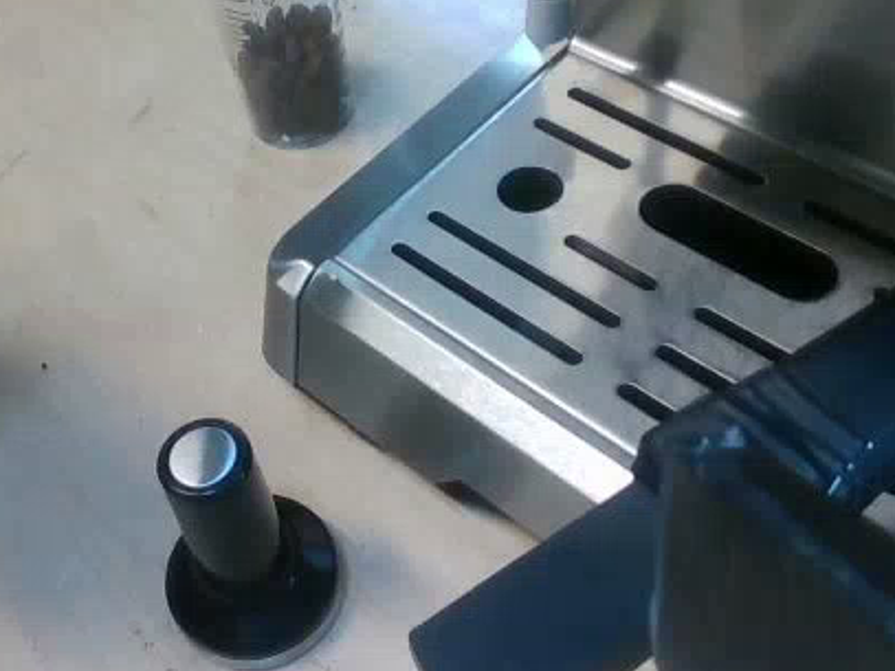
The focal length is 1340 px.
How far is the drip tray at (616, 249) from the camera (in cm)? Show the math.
Actual span ~ 13.8 cm
Opposite edges: (399, 455), (766, 139)
Span in pixels = sqrt((766 - 399)**2 + (455 - 139)**2) = 484 px
Depth = focal length * actual span / span in pixels = 1340 * 13.8 / 484 = 38.2 cm
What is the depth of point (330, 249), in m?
0.391
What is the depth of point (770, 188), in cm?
37.4
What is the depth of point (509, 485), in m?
0.354
